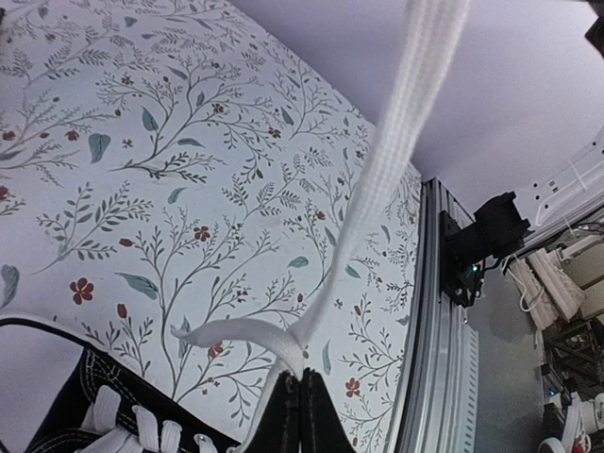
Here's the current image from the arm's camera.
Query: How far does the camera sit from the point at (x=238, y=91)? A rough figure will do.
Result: about 15 in
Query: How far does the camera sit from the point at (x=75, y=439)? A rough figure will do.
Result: about 4 in
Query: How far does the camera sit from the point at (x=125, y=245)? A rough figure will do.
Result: about 8 in
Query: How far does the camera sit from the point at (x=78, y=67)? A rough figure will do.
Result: about 10 in
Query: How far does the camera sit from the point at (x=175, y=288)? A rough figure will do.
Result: about 8 in
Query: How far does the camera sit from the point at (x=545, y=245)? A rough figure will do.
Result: about 24 in
